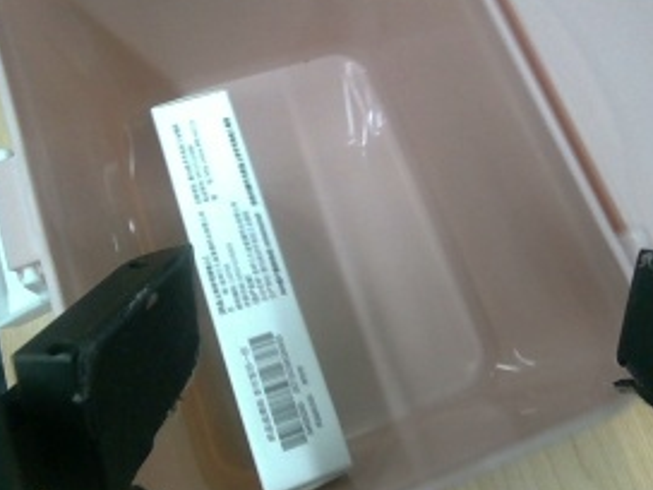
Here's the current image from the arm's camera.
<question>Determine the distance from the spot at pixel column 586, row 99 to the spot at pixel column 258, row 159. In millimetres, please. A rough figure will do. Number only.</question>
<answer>166</answer>
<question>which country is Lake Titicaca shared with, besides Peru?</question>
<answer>Bolivia</answer>
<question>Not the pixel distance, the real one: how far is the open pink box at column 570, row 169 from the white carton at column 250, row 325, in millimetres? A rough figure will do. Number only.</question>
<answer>113</answer>
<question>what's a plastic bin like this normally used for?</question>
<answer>storing and carrying small items</answer>
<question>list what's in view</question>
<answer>A pink plastic bin, a slim white carton with printed text and a barcode, black gripper fingers, and a bit of wood-look surface.</answer>
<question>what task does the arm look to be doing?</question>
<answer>It looks to be picking the carton out of the bin or placing it there.</answer>
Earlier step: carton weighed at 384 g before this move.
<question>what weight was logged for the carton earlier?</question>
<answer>384 g</answer>
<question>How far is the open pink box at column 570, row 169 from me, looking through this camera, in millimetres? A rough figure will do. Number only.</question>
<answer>159</answer>
